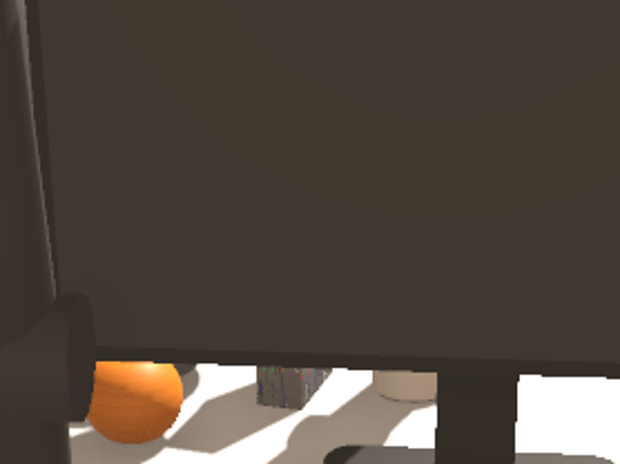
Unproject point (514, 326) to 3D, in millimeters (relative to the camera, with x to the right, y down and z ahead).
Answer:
(134, 63, 870)

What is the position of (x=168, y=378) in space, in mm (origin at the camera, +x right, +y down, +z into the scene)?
(-110, 113, 1007)

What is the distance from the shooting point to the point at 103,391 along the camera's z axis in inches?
39.00

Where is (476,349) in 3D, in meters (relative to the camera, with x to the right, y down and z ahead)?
(0.111, 0.078, 0.877)

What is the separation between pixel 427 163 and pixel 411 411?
1.007 feet

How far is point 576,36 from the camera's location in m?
0.816

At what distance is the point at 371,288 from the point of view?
34.37 inches

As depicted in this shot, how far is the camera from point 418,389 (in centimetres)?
109.4

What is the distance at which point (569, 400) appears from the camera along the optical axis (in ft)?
3.633

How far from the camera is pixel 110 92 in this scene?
854mm

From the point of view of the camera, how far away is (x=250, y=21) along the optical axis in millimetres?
832

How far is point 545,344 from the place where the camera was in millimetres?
872

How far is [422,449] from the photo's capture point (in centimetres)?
99.2
